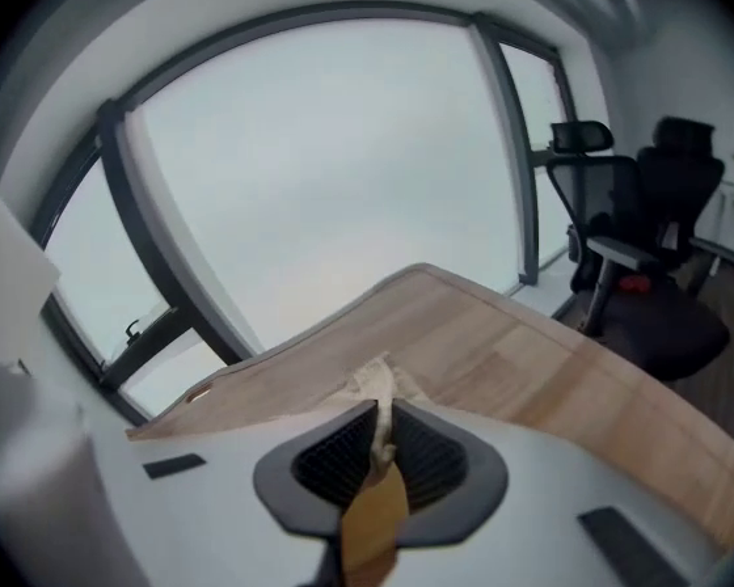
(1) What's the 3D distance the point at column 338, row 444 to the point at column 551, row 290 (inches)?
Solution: about 61.2 in
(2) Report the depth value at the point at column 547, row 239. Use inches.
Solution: about 41.6 in
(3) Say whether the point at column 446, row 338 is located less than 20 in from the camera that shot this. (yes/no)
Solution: yes
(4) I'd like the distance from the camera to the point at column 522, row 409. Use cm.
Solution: about 13.6 cm
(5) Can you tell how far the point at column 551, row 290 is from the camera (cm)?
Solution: about 99.9 cm
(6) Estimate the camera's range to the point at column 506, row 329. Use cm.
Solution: about 22.1 cm
